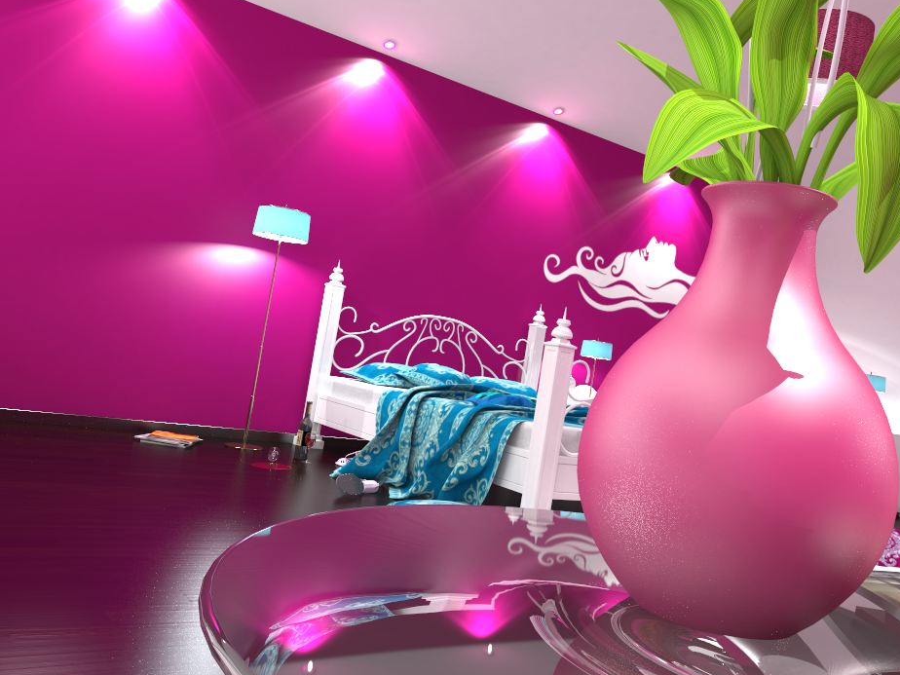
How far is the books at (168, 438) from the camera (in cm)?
449.2
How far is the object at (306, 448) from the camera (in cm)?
452.6
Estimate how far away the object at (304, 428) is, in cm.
464.8
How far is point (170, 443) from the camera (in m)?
4.494
